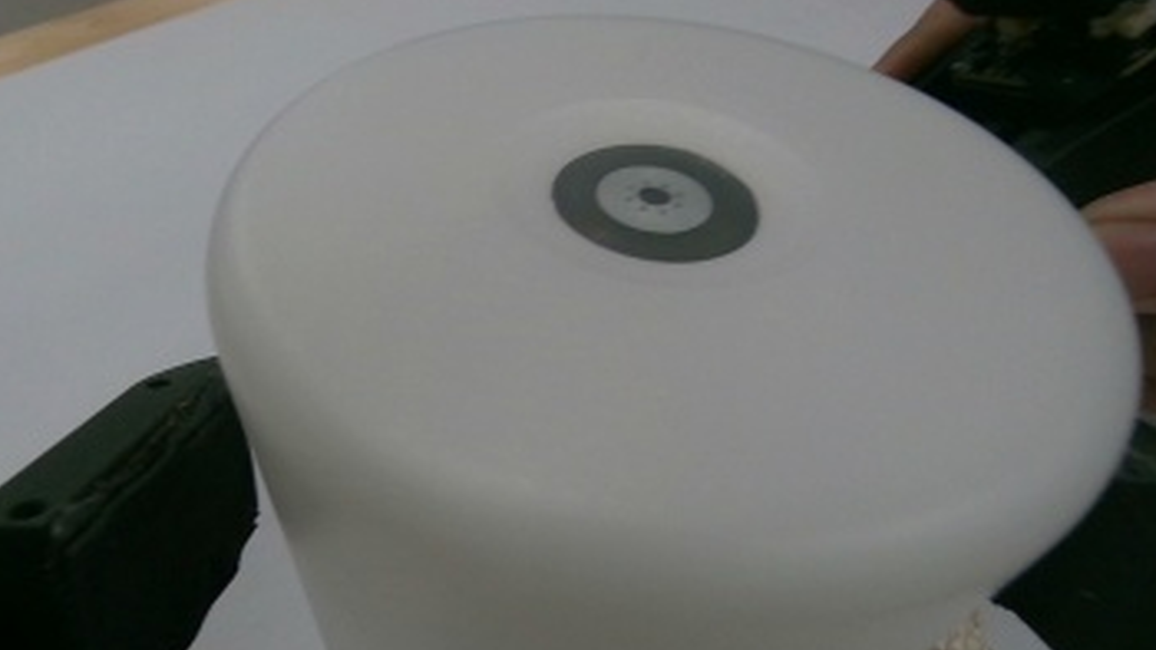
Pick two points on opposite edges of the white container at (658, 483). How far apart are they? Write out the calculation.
Physical size: about 6.8 cm
Edges: (236, 394), (1134, 394)
Size in the image = 1134 - 236 = 898 px
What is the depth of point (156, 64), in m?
0.339
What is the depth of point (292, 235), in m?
0.060
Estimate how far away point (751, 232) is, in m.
0.063
